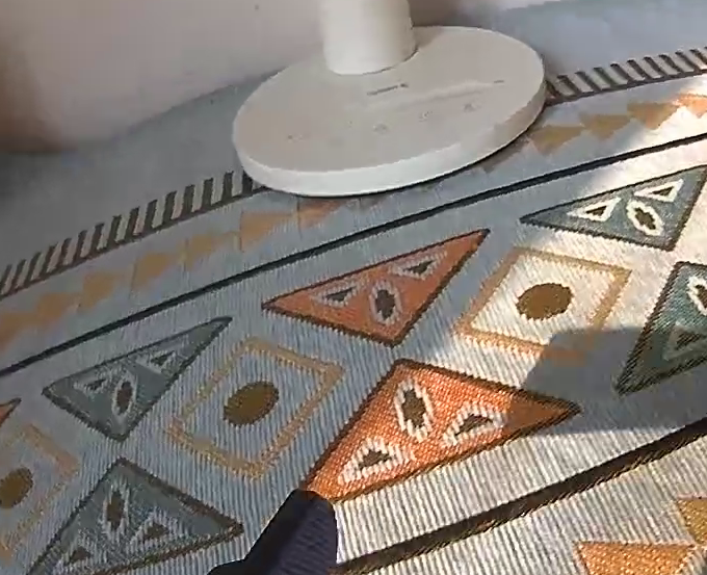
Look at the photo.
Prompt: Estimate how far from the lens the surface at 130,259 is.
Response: Estimated at 28.4 cm.

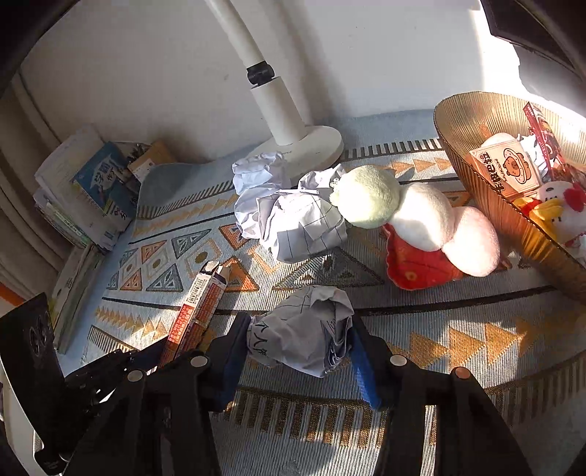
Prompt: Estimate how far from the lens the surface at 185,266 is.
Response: Estimated at 24.8 cm.

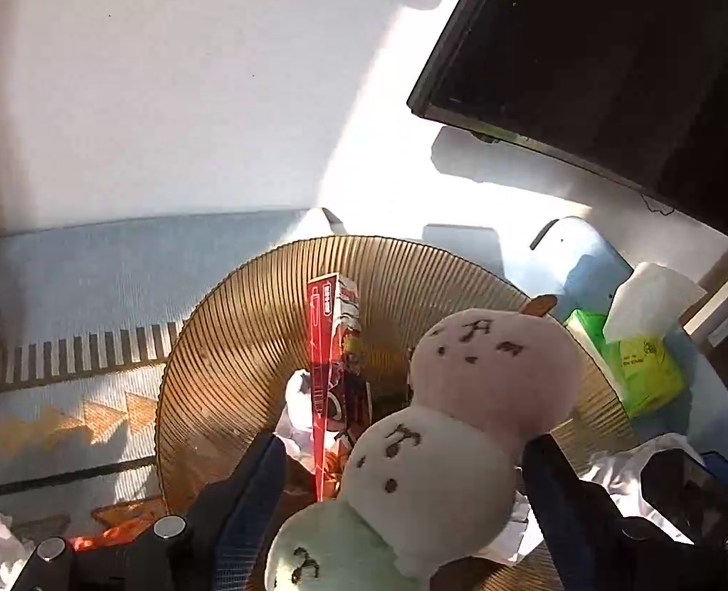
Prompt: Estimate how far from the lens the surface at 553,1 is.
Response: Estimated at 18.6 cm.

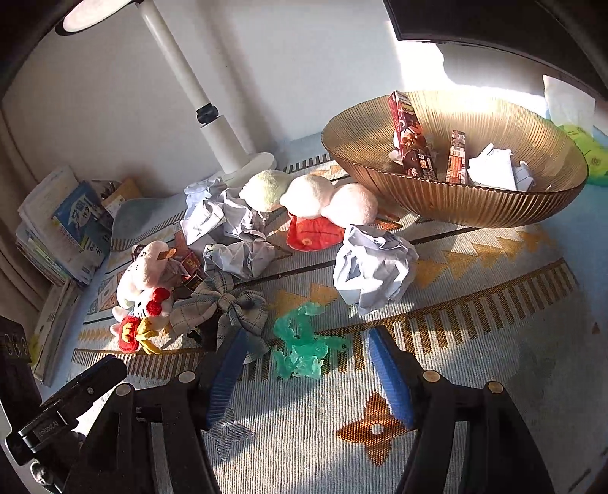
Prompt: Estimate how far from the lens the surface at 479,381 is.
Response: Estimated at 9.4 cm.

